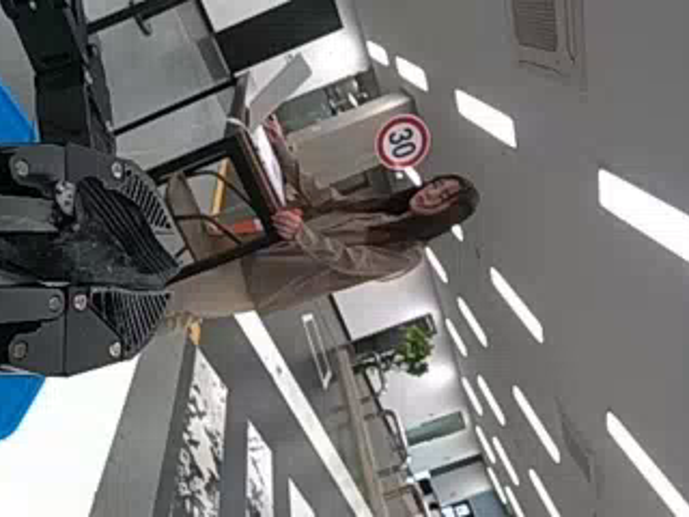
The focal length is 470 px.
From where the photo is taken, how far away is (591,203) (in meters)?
3.549

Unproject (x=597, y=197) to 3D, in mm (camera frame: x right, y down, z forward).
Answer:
(1802, -441, 3428)

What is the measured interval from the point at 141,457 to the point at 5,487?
166.0 cm

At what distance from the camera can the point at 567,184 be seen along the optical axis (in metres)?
3.804

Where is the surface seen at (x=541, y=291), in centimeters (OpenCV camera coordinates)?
(202.4, 34.4, 493.6)

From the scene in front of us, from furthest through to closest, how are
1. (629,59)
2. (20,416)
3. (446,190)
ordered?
(629,59)
(446,190)
(20,416)

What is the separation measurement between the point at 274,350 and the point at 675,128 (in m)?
3.550

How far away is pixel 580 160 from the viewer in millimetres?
3517

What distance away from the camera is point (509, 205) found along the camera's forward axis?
199.41 inches

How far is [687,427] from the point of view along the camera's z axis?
3.221 meters

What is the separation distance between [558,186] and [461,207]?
2.657 meters

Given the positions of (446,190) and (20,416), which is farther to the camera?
(446,190)

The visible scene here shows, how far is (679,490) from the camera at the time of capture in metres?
3.551

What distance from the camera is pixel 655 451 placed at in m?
3.720

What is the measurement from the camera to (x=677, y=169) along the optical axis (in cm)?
262.0

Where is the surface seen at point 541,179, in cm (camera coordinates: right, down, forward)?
(171.5, -69.0, 417.6)

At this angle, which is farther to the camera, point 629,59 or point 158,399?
point 629,59

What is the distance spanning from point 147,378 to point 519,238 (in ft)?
13.455

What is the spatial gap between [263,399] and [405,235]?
100.09 inches

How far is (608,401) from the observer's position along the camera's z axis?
4.259 metres

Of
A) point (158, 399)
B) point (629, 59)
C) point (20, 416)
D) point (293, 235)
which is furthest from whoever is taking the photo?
point (629, 59)

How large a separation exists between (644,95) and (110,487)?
3.245 m

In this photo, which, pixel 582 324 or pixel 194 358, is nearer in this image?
pixel 194 358
